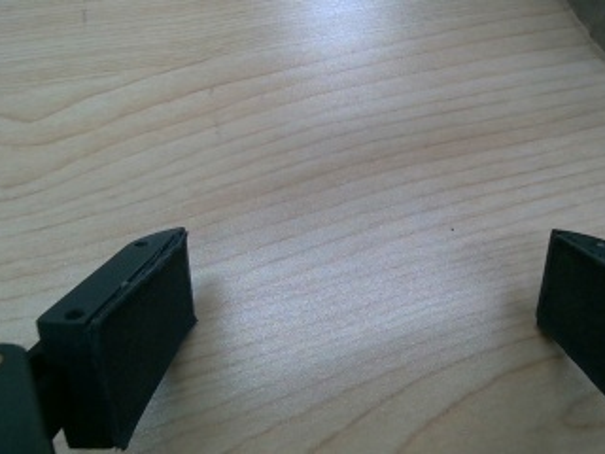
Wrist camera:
Query: what is distance between the surface at x=91, y=139 and the surface at x=148, y=193
[centimetres] Reply in plain English.
Result: Roughly 2.9 centimetres.
Query: What is the depth value of the surface at x=51, y=222 (centimetres)? Reply in plain English.
Result: It's 11.7 centimetres away.
Query: Which one is closer to the lens, the surface at x=414, y=337 or the surface at x=91, y=139, in this image? Reply in plain English.
Result: It's the surface at x=414, y=337.
Query: Check: the surface at x=443, y=163 nearer than 5 centimetres to camera?
Result: No.
Query: From where this photo was taken, how far away is the surface at x=193, y=282 (centimetres)? Reply in plain English.
Result: The depth is 10.6 centimetres.
